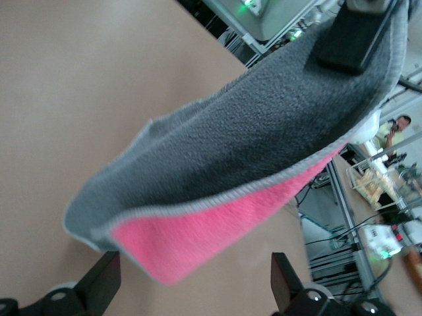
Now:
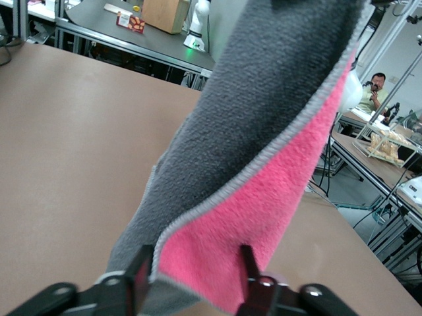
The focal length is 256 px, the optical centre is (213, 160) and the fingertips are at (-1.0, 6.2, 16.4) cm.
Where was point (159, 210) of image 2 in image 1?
[140, 178]
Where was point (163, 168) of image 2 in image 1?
[158, 144]
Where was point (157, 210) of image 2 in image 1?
[138, 176]
